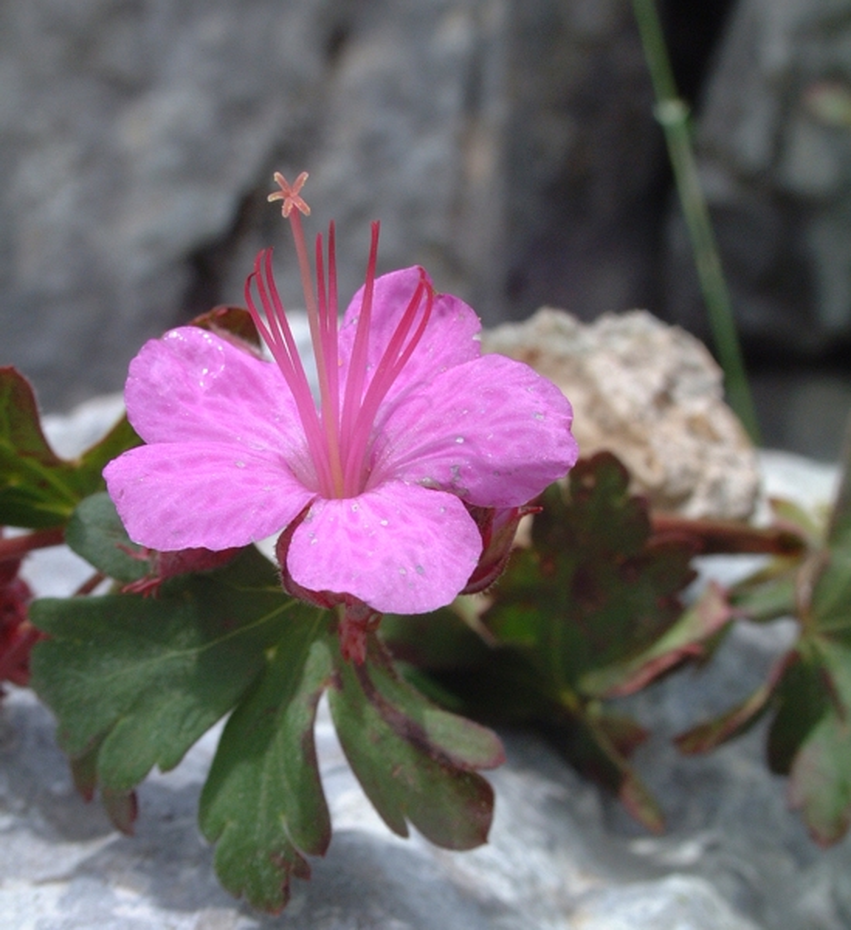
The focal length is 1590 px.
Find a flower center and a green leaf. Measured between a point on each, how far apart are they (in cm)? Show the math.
Flower center: pixel (360, 392), depth: about 8.6 cm
Green leaf: pixel (273, 772), depth: about 8.5 cm
Gap across the image: about 2.1 cm
Depth gap = 8.6 - 8.5 = 0.1 cm
Total distance = sqrt(gap across the image^2 + depth gap^2) = sqrt(2.1^2 + 0.1^2) = 2.1 cm
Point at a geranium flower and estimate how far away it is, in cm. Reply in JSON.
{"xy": [341, 445], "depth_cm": 8.5}
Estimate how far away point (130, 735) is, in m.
0.09
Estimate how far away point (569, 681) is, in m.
0.12
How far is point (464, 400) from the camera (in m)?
0.08
